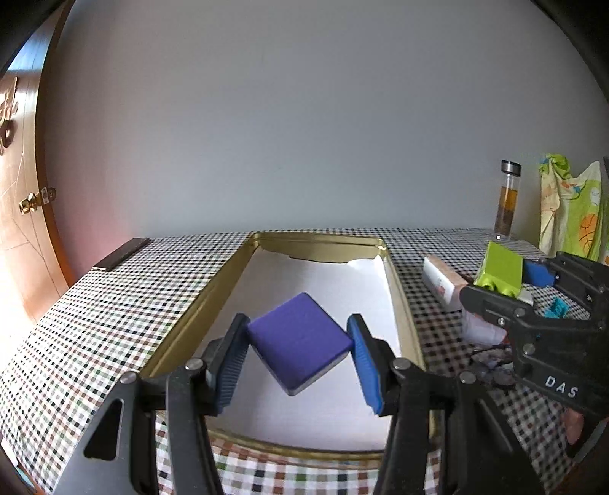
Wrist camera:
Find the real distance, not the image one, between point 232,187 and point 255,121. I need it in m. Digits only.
0.155

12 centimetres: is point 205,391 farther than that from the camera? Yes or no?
No.

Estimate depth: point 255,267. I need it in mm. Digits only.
320

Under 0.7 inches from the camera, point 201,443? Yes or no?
No.

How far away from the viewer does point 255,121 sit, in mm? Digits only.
416

